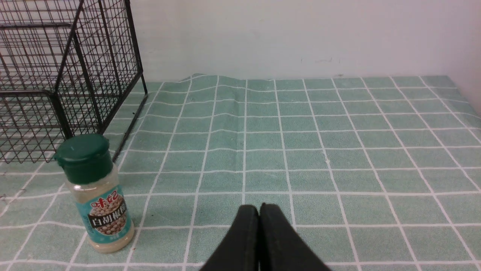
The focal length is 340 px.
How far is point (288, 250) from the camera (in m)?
0.084
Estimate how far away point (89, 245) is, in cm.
31.1
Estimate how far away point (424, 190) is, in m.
0.361
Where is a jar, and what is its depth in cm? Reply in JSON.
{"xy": [97, 192], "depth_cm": 26.6}
